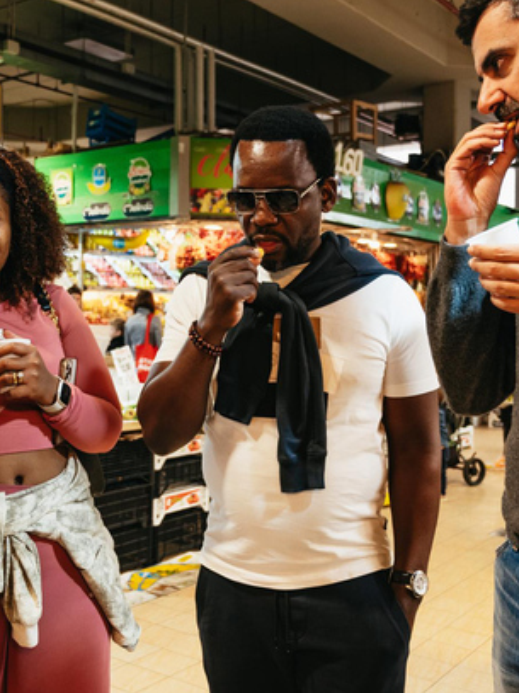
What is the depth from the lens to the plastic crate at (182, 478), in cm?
510.9
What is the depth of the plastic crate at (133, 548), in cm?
489.1
